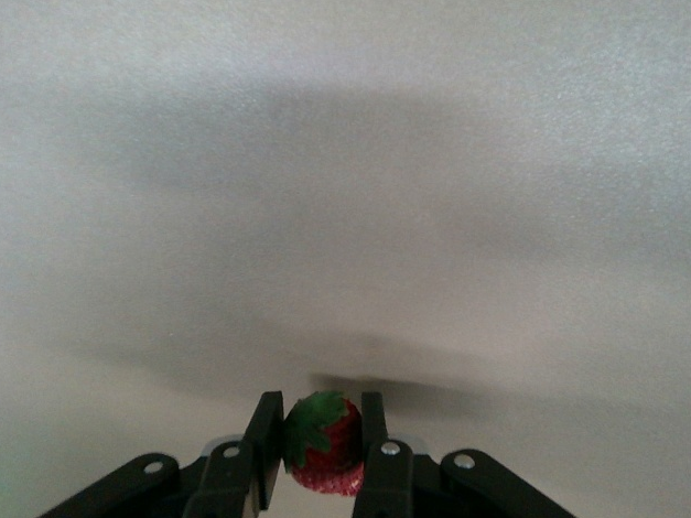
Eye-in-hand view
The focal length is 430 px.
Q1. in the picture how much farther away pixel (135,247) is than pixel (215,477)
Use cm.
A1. Around 7.0 cm.

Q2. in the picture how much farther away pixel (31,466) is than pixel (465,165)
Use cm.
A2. Around 9.8 cm.

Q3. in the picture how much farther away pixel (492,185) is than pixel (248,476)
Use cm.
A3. Around 3.0 cm.

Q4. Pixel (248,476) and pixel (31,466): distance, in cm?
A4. Around 20.4 cm.

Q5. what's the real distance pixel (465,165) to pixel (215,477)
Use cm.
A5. Around 11.4 cm.

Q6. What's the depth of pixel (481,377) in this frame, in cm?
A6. Around 15.6 cm.

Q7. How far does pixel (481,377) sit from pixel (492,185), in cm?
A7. Around 7.0 cm.

